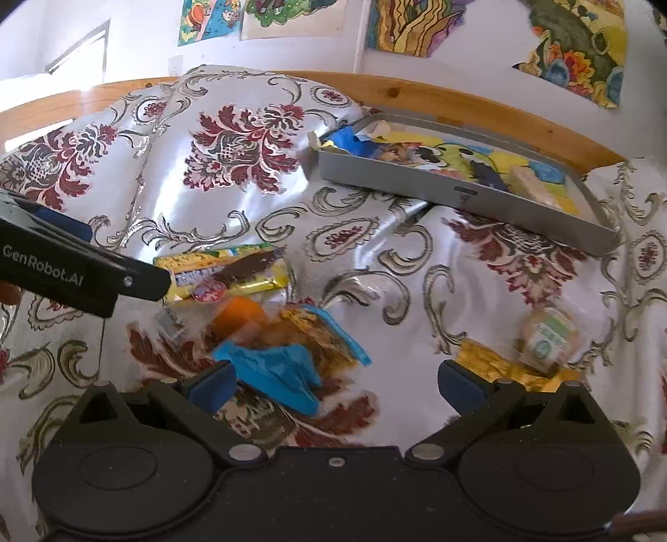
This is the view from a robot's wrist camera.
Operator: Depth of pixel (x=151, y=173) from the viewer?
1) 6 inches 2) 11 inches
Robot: 2) 11 inches
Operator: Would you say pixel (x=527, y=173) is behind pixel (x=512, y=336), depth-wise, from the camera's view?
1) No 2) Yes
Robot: 2) Yes
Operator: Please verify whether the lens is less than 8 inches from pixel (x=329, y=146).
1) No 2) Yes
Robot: 1) No
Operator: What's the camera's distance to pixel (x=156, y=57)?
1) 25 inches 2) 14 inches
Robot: 1) 25 inches
